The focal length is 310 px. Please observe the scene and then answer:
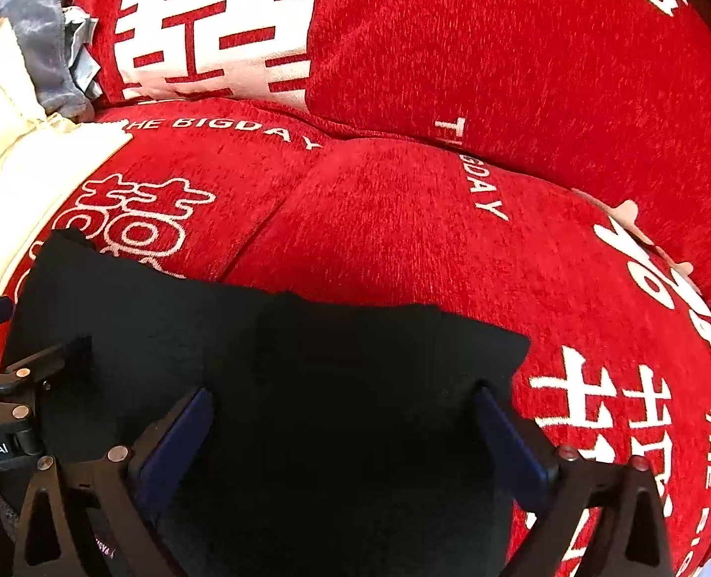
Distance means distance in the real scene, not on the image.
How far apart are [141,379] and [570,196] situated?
0.43 m

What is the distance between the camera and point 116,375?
0.10m

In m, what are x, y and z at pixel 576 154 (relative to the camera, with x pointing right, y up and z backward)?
(0.251, 0.154, -0.255)

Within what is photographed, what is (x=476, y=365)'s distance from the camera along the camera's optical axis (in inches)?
4.82

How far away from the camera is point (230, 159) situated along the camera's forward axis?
10.96 inches

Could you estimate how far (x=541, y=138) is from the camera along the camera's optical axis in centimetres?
26.2

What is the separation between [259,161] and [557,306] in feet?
1.00

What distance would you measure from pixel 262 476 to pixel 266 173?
0.886 ft

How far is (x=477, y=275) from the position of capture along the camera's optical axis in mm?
203

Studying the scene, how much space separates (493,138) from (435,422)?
0.31 m

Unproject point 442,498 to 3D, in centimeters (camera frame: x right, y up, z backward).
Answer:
(3.6, -8.3, -9.7)

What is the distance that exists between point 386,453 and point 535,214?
27.6cm

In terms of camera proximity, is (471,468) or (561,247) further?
(561,247)

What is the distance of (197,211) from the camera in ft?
0.76

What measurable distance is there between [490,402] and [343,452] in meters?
0.06

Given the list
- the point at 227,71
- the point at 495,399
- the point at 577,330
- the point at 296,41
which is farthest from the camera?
the point at 227,71

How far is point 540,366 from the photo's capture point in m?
0.17

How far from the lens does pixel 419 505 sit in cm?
9.6

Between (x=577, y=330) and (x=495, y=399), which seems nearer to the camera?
(x=495, y=399)

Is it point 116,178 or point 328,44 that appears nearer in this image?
point 116,178

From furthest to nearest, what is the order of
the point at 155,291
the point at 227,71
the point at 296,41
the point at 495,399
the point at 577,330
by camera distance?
the point at 227,71 → the point at 296,41 → the point at 577,330 → the point at 155,291 → the point at 495,399

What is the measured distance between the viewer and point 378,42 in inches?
9.92

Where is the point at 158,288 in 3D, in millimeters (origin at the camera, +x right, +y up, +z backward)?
(-92, 1, -123)
